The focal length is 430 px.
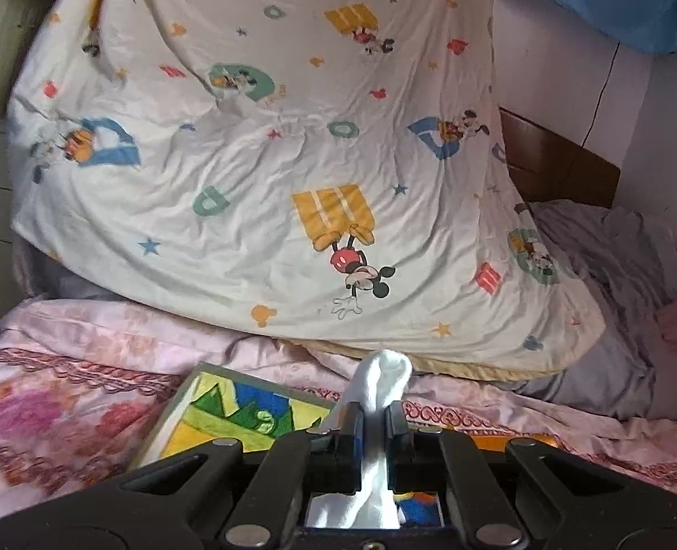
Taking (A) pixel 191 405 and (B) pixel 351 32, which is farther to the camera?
(B) pixel 351 32

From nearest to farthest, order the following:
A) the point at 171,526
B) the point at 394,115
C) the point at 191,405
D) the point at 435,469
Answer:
the point at 171,526
the point at 435,469
the point at 191,405
the point at 394,115

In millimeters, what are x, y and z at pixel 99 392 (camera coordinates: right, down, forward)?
(-298, 137, 457)

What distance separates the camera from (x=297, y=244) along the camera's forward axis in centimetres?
58.3

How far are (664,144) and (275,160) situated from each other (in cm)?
133.5

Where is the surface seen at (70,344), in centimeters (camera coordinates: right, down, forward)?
(-35.8, 8.3, 48.2)

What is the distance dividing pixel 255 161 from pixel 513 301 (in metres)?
0.447

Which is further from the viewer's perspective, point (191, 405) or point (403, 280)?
point (403, 280)

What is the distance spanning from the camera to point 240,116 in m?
0.668

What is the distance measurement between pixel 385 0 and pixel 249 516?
1.072 m

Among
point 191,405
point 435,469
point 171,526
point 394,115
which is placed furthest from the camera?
point 394,115

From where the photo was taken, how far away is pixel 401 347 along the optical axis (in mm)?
600

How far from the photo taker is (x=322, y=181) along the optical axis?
24.53 inches

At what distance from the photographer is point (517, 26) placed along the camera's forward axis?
1.130 metres

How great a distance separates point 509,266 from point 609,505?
64.4cm

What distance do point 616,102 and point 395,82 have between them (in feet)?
3.320

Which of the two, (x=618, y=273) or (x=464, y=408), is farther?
(x=618, y=273)

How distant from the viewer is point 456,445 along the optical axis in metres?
0.090

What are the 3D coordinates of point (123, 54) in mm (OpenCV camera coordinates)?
(-371, -382, 596)

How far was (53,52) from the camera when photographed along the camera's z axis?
0.531 meters

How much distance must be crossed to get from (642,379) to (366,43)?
898 mm

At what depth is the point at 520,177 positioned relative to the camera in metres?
1.262

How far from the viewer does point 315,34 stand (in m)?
0.829
